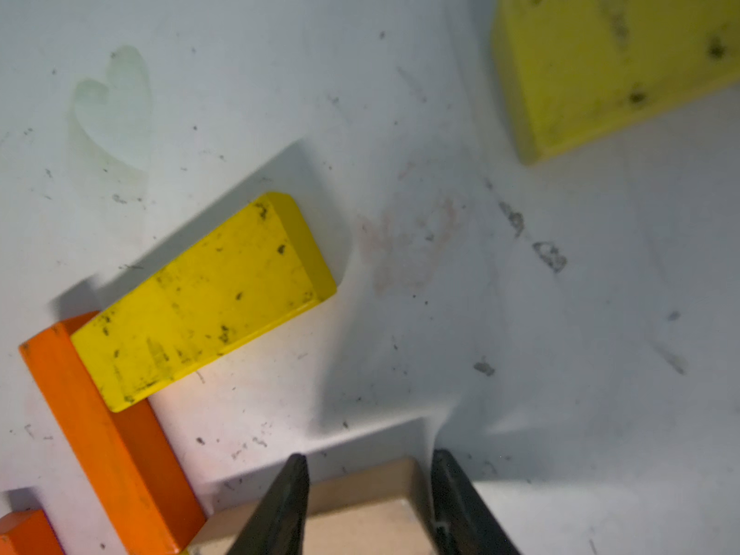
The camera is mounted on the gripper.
Which direction along the image's vertical axis must the gripper shift to point at the yellow block located at (253,274)? Up
Align with the yellow block located at (253,274): left or right? Left
my fingertips and the orange bar located at (133,471), less than 5.5 in apart? Return a boolean. True
find the forward offset of the yellow block located at (253,274) from the fingertips along the gripper's pointing direction 0.5 in
